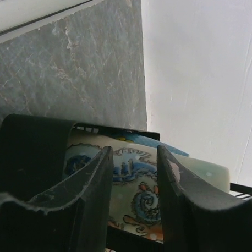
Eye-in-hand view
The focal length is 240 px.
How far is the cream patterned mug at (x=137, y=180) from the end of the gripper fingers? 2.6 centimeters from the fingertips.
